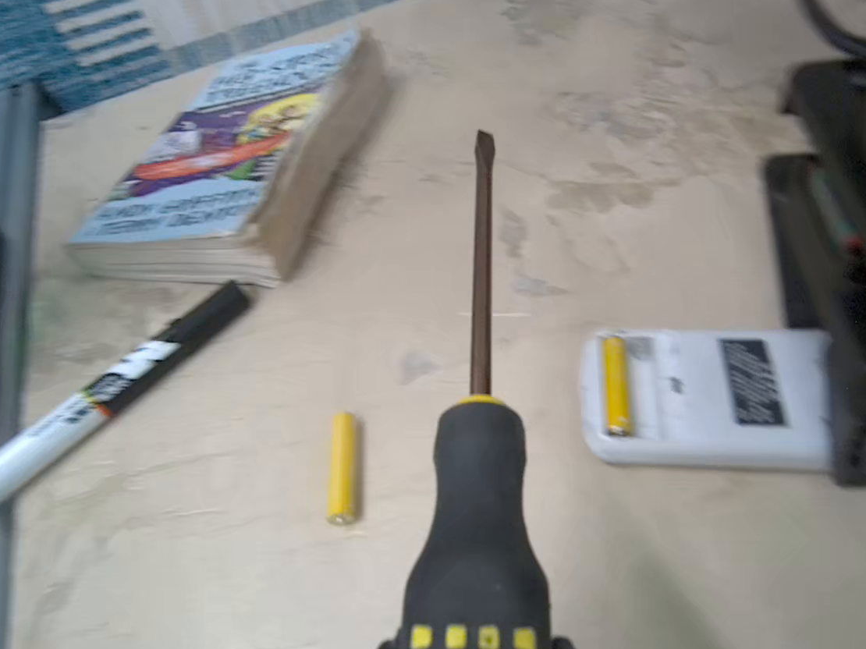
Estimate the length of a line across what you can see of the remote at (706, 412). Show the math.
Physical size ≈ 5.2 cm
Edges: (706, 330), (706, 467)
Apparent size = 467 - 330 = 137 px
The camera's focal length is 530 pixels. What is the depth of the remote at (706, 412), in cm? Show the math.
Distance from the camera = focal length * physical size / apparent size = 530 * 5.2 / 137 = 20.1 cm
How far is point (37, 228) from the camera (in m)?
0.342
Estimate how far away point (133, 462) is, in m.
0.230
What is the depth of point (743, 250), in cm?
25.7
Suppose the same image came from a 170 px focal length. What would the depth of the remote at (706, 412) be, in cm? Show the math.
Distance from the camera = focal length * physical size / apparent size = 170 * 5.2 / 137 = 6.5 cm
